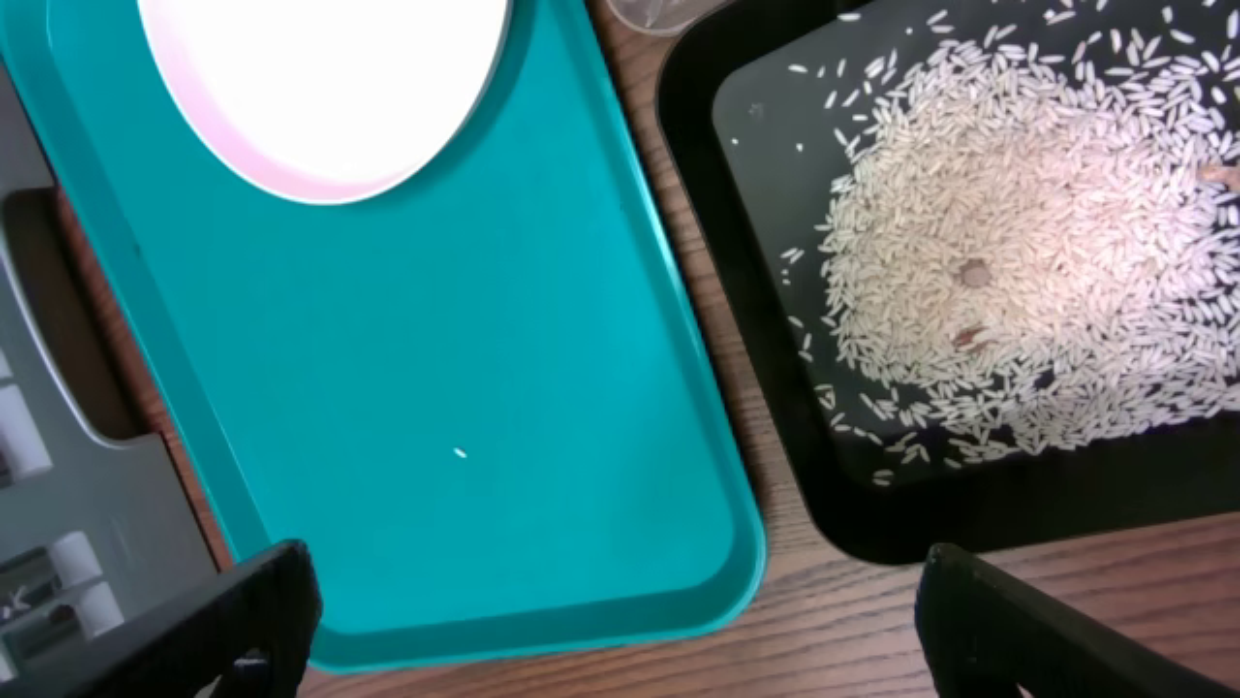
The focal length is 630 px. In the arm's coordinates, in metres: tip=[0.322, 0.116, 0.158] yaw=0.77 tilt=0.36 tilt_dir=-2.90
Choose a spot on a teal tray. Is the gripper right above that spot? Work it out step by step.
Teal tray: at (419, 322)
Where the gripper would land: (741, 345)
Gap right in the picture ≈ -0.152 m
Gap up in the picture ≈ -0.004 m
Picture right, in the arm's axes = (cos(yaw), sin(yaw)) = (cos(0.77), sin(0.77)) = (0.718, 0.696)
Picture up, in the arm's axes = (-sin(yaw), cos(yaw)) = (-0.696, 0.718)
Move = gap right × picture right + gap up × picture up = -0.152 × (0.718, 0.696) + (-0.004) × (-0.696, 0.718) = (-0.106, -0.109) m
Target = tip + move = (0.322, 0.116) + (-0.106, -0.109) = (0.216, 0.007) m
Distance to move = √((-0.106)² + (-0.109)²) = 0.152 m
Lined up (within 0.02 m)? 0.152 ≥ 0.02, so no
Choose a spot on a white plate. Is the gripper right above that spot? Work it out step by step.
White plate: at (324, 88)
Where the gripper would land: (741, 345)
Gap right in the picture ≈ -0.189 m
Gap up in the picture ≈ 0.100 m
Picture right, in the arm's axes = (cos(yaw), sin(yaw)) = (cos(0.77), sin(0.77)) = (0.718, 0.696)
Picture up, in the arm's axes = (-sin(yaw), cos(yaw)) = (-0.696, 0.718)
Move = gap right × picture right + gap up × picture up = -0.189 × (0.718, 0.696) + 0.100 × (-0.696, 0.718) = (-0.205, -0.060) m
Target = tip + move = (0.322, 0.116) + (-0.205, -0.060) = (0.117, 0.056) m
Distance to move = √((-0.205)² + (-0.060)²) = 0.214 m
Lined up (within 0.02 m)? 0.214 ≥ 0.02, so no
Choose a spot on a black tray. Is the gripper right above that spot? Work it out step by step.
Black tray: at (1151, 477)
Where the gripper would land: (741, 345)
Gap right in the picture ≈ 0.131 m
Gap up in the picture ≈ -0.031 m
Picture right, in the arm's axes = (cos(yaw), sin(yaw)) = (cos(0.77), sin(0.77)) = (0.718, 0.696)
Picture up, in the arm's axes = (-sin(yaw), cos(yaw)) = (-0.696, 0.718)
Move = gap right × picture right + gap up × picture up = 0.131 × (0.718, 0.696) + (-0.031) × (-0.696, 0.718) = (0.116, 0.069) m
Target = tip + move = (0.322, 0.116) + (0.116, 0.069) = (0.438, 0.185) m
Distance to move = √(0.116² + 0.069²) = 0.135 m
Lined up (within 0.02 m)? 0.135 ≥ 0.02, so no
